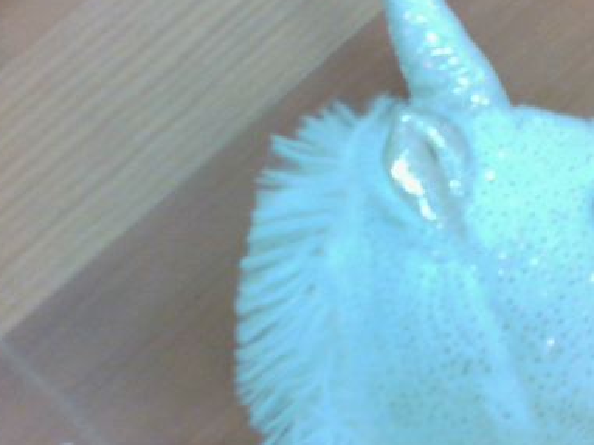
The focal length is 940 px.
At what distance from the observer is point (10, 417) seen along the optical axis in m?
0.242

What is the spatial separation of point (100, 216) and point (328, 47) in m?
0.072

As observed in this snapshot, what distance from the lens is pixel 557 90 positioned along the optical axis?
0.789ft

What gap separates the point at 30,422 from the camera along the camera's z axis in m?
0.242

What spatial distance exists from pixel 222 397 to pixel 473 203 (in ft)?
0.279

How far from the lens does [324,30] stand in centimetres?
24.0

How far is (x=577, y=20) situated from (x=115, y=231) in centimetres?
13.1

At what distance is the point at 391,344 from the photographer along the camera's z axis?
0.209m

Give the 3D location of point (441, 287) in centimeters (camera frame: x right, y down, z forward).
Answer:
(3.1, 1.4, 20.2)

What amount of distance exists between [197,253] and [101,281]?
0.98 inches

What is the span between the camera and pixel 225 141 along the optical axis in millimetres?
241

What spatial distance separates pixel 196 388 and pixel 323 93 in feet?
0.267

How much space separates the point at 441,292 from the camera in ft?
0.664

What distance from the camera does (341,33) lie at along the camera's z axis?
0.240m

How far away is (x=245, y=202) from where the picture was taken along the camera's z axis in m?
0.241

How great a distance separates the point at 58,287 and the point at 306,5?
3.75 inches

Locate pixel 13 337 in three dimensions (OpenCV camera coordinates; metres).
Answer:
(-0.070, 0.028, 0.243)

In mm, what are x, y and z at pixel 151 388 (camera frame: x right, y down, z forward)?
(-36, 41, 242)
